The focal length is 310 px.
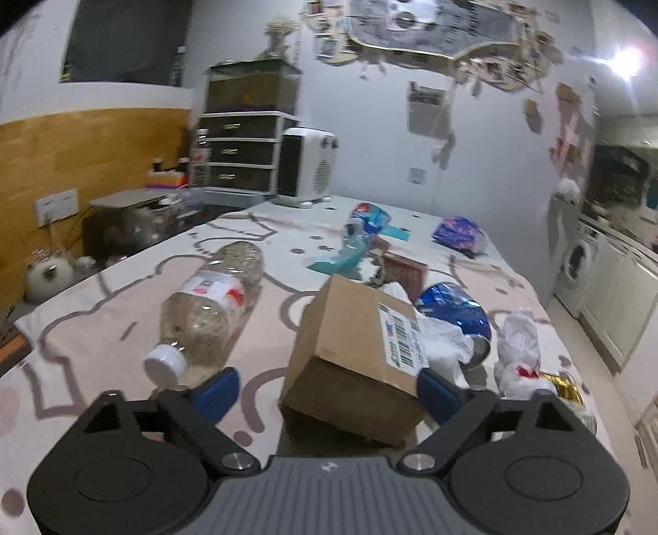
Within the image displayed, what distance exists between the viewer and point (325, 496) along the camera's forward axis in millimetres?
50

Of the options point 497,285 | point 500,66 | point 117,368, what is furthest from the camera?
point 500,66

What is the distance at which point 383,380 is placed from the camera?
0.170 m

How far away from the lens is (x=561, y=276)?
2.457 metres

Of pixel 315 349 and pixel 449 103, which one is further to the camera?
pixel 449 103

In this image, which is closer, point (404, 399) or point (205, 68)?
point (404, 399)

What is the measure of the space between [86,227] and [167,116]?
0.595m

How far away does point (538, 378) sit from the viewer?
0.229 metres

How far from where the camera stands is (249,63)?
813 millimetres

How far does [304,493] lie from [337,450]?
16.8 cm

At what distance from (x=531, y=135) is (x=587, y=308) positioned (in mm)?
2034

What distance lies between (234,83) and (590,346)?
285.6 centimetres

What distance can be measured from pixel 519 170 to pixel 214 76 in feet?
3.861

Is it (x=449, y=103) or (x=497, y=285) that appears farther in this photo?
(x=449, y=103)

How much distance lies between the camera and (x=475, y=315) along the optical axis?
298 millimetres

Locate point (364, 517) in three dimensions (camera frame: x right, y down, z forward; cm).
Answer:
(0.6, 3.8, 4.4)

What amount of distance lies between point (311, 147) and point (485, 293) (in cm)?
61.0

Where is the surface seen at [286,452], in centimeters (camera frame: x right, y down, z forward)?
(-2.9, 10.6, 19.6)

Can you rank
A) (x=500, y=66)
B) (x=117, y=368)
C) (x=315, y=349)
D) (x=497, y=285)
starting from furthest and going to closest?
(x=500, y=66)
(x=497, y=285)
(x=117, y=368)
(x=315, y=349)

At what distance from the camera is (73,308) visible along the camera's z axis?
11.62 inches

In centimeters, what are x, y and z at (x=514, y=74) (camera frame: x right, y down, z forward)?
(67.1, -81.7, 72.3)

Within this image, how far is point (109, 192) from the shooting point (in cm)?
87.1

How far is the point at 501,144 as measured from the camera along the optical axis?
2.862 ft
